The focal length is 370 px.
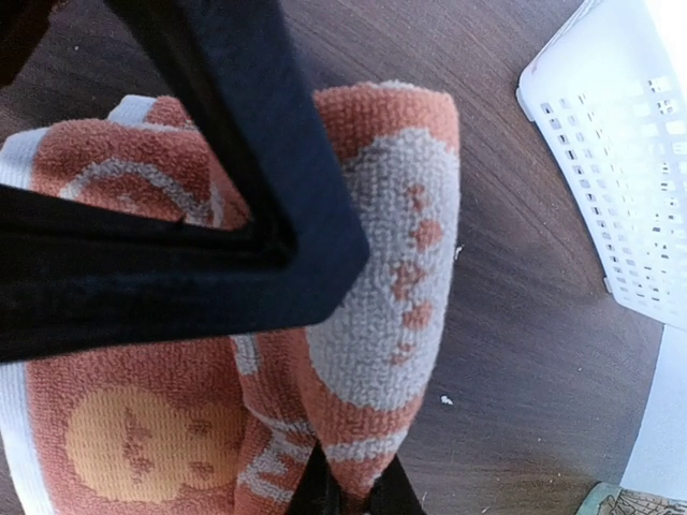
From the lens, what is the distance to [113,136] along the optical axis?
0.08m

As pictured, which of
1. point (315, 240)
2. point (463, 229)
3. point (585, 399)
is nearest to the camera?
point (315, 240)

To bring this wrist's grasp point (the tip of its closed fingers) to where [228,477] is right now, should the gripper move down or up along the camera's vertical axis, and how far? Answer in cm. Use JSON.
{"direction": "down", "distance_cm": 1.8}

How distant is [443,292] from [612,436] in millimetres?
347

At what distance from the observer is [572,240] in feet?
0.68

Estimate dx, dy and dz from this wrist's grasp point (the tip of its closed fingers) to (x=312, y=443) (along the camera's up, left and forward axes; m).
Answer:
(0.005, 0.011, -0.005)

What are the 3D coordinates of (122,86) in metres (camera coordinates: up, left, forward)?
(0.057, 0.076, 0.097)

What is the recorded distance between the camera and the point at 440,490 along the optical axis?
6.06 inches

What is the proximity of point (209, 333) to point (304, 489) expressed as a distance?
47mm

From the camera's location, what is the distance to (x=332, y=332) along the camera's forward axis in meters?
0.07

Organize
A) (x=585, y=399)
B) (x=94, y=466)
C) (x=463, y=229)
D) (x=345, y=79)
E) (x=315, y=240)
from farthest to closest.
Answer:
(x=585, y=399) > (x=463, y=229) > (x=345, y=79) > (x=94, y=466) > (x=315, y=240)

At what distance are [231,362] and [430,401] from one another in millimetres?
94

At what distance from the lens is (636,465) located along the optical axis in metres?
0.30

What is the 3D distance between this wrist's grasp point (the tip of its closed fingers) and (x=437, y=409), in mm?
73

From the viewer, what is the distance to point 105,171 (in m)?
0.08

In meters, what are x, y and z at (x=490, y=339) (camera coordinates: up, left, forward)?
(-0.042, -0.070, 0.168)

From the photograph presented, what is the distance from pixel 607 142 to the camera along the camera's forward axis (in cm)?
14.7

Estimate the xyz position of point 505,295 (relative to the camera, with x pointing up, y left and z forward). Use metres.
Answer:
(-0.020, -0.080, 0.174)

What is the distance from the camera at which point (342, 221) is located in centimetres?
4.7

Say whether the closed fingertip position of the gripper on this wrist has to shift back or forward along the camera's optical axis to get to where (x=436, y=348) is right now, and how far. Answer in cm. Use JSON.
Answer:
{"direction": "back", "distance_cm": 2.3}

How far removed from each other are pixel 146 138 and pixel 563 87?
182 mm

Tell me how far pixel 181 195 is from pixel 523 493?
0.26 meters

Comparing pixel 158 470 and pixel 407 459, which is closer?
pixel 158 470

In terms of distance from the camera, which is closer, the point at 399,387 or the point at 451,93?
the point at 399,387

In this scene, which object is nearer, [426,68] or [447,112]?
[447,112]

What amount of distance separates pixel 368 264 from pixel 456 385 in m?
0.12

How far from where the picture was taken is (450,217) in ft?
0.21
